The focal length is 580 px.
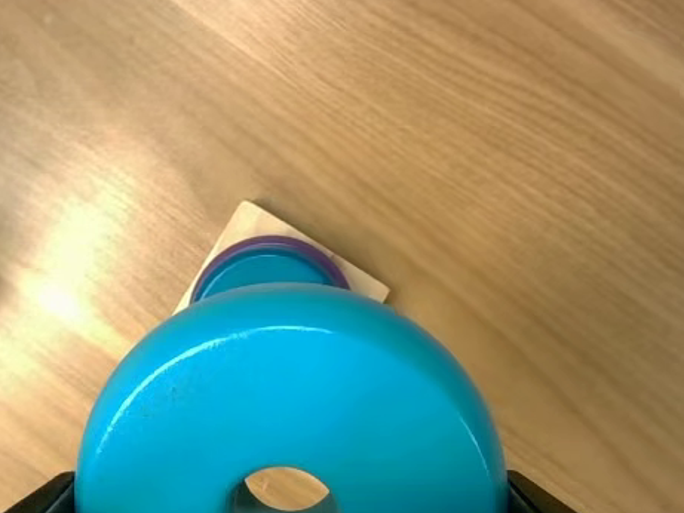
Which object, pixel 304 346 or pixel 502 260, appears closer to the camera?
pixel 304 346

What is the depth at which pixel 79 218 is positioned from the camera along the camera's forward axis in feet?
0.944

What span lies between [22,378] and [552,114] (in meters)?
0.306

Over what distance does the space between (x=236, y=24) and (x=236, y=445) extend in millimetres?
262

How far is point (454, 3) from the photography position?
0.299 meters

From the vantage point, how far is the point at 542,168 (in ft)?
0.999

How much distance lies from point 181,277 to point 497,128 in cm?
17.8

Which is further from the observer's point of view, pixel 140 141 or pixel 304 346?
pixel 140 141

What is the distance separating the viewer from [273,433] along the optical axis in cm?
7.4

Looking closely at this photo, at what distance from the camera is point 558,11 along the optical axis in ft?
0.995

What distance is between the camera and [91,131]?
288mm

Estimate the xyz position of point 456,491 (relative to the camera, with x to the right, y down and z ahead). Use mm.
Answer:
(15, 32, 77)

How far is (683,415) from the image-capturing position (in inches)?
12.33

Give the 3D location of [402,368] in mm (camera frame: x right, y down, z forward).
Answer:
(8, 14, 74)

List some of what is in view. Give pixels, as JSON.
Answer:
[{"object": "light blue ring", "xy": [291, 381]}]

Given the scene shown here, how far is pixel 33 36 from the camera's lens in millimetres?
285

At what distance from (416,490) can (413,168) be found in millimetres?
237

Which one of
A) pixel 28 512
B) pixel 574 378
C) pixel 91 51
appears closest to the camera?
pixel 28 512
